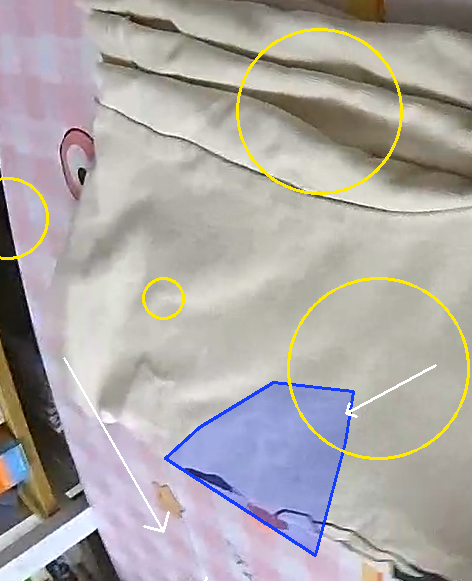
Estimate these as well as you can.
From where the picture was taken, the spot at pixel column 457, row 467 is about 23.9cm away.
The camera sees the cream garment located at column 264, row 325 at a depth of 26.8cm.
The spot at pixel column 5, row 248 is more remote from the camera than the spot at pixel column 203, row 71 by 30.5cm.
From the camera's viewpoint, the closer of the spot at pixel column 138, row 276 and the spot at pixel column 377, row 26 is the spot at pixel column 377, row 26.
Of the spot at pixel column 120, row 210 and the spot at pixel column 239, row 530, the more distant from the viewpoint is the spot at pixel column 239, row 530.
